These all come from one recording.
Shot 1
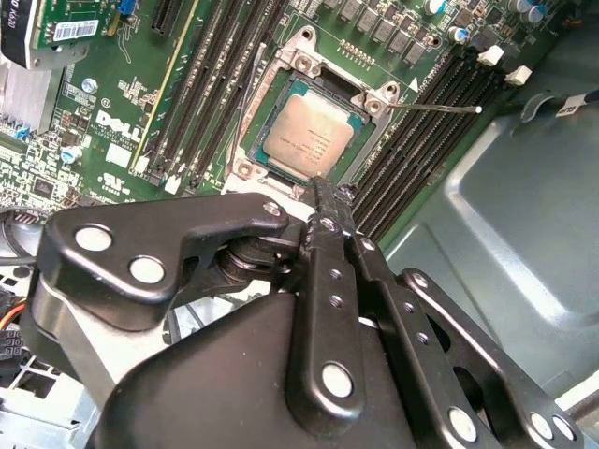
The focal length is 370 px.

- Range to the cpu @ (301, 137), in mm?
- 216mm
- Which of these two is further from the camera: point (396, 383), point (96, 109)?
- point (96, 109)
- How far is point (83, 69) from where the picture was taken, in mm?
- 202mm
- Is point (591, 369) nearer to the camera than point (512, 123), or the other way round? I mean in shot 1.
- point (591, 369)
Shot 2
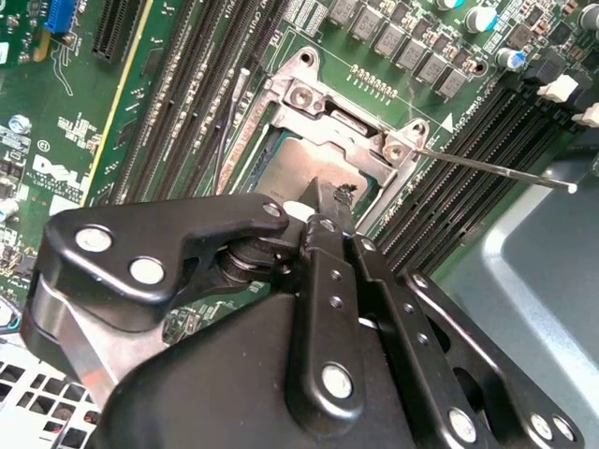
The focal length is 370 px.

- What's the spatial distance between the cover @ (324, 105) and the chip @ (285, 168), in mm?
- 31mm
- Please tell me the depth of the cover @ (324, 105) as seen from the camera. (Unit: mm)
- 152mm
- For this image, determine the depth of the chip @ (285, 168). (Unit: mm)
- 159mm
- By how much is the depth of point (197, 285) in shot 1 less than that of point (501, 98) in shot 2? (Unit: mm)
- 48mm
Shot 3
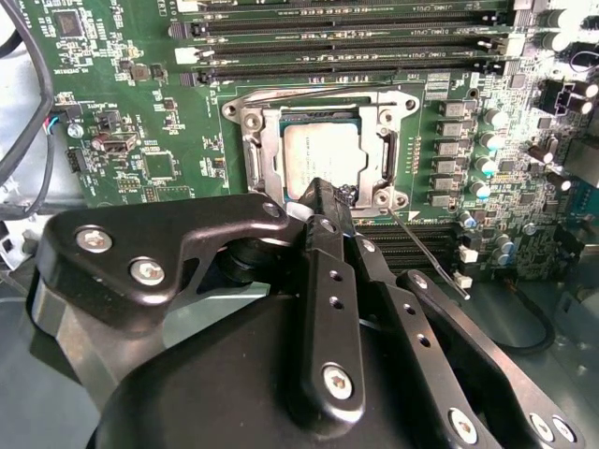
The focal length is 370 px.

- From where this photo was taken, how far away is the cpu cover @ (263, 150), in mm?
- 199mm
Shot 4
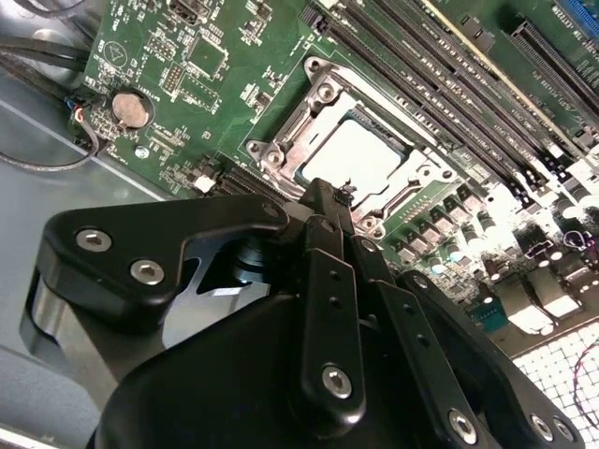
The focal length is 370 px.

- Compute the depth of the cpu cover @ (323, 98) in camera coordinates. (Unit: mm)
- 183mm
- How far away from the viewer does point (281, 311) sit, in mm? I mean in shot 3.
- 85mm
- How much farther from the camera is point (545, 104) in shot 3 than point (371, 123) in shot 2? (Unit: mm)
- 39mm
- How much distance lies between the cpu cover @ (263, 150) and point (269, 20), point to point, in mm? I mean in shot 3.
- 62mm
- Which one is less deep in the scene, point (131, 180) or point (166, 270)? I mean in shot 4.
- point (166, 270)
